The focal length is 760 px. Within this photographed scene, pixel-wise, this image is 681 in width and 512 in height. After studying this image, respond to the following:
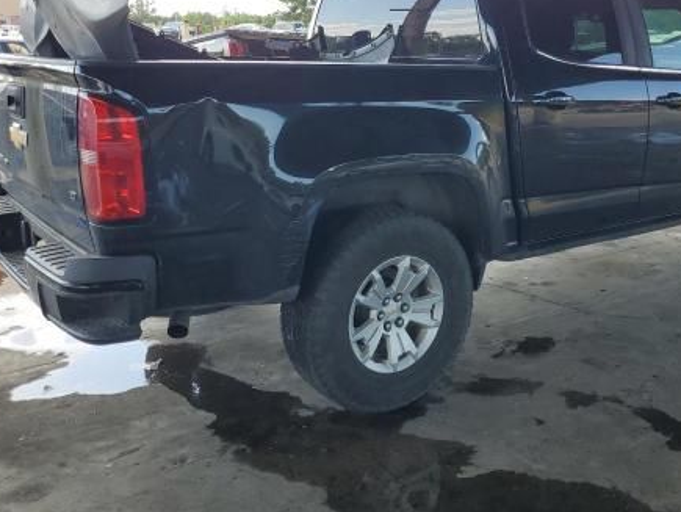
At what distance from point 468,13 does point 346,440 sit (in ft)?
6.66

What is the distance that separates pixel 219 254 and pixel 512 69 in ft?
5.39

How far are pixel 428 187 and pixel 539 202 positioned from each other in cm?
65

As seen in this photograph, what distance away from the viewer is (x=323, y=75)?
2.82 metres

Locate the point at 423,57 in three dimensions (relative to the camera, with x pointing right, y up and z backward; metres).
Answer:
(0.43, 1.02, -3.82)

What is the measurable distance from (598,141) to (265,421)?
214 cm

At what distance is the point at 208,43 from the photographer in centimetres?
1367

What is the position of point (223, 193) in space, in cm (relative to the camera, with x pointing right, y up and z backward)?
(-41, 22, -268)

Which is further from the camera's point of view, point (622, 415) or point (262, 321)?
point (262, 321)

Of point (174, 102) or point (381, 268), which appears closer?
point (174, 102)

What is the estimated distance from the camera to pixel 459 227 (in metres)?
3.51

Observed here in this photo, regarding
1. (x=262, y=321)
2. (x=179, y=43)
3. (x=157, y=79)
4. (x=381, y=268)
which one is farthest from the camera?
(x=262, y=321)

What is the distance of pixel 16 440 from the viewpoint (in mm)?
3198

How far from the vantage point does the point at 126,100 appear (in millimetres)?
2479

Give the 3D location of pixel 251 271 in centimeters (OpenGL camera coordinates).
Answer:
(-33, -6, -282)

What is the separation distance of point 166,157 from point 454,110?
129cm

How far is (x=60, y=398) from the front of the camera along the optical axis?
3.56 meters

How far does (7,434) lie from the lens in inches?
128

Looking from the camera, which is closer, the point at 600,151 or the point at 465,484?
the point at 465,484

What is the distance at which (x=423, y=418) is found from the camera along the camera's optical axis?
10.7ft

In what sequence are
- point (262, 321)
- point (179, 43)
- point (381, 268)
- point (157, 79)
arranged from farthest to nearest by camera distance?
point (262, 321), point (179, 43), point (381, 268), point (157, 79)

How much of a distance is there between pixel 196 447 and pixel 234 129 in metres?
1.29

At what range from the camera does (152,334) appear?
14.2ft
